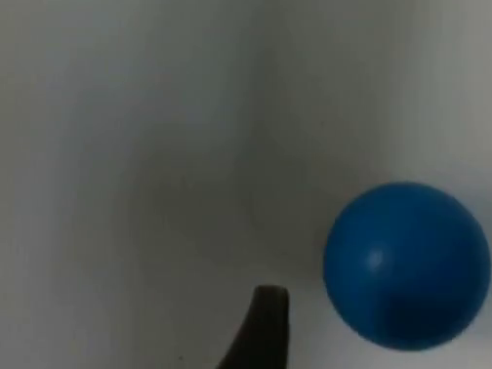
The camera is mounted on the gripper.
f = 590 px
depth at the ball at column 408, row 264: 14.9 cm.
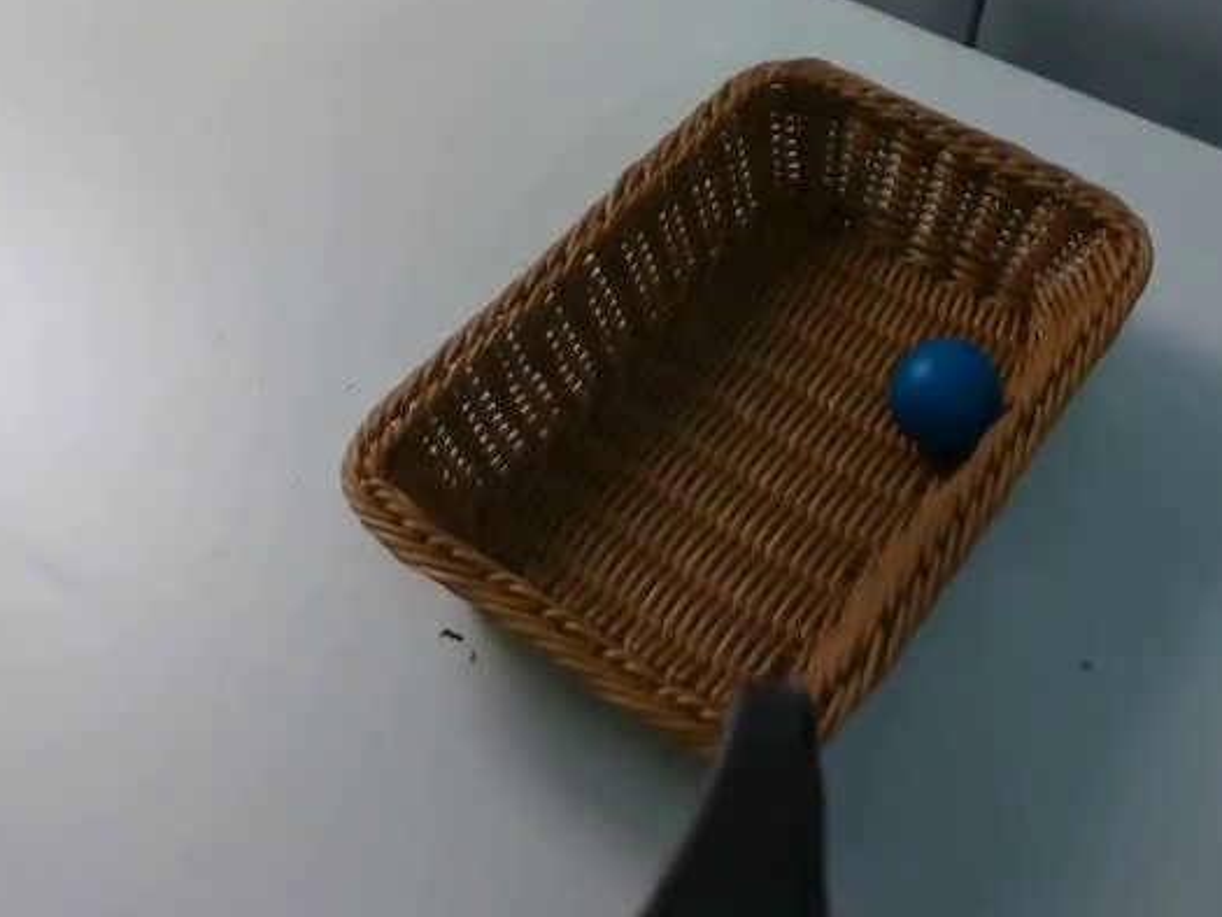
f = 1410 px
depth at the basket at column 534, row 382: 53.7 cm.
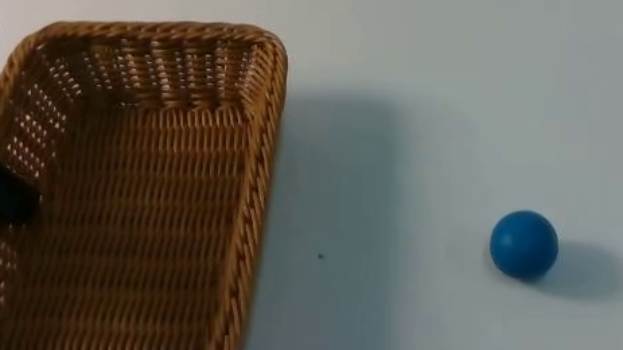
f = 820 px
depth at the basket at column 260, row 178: 50.3 cm.
